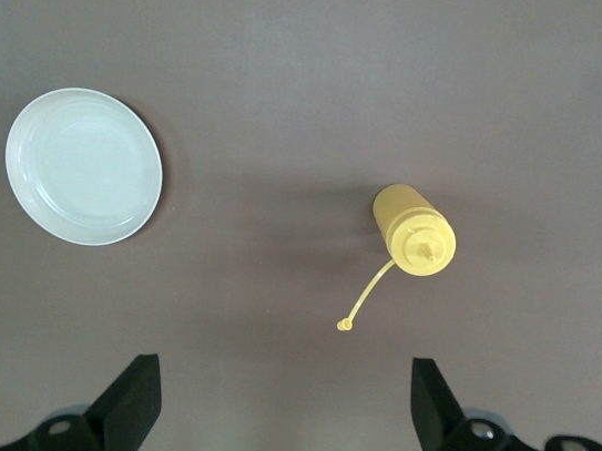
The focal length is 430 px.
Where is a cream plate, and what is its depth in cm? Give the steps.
Pixel: (84, 166)
Opposite edges: (11, 130), (157, 203)
Size in pixels = √((157 - 11)² + (203 - 130)²) = 163 px
True size ≈ 20.2 cm
Distance from the camera = focal length × true size / size in pixels = 430 × 20.2 / 163 = 53.3 cm
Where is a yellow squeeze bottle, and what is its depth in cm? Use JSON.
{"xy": [419, 237], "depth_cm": 40.1}
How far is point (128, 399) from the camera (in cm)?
12.4
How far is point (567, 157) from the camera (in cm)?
54.4
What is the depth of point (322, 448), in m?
0.65
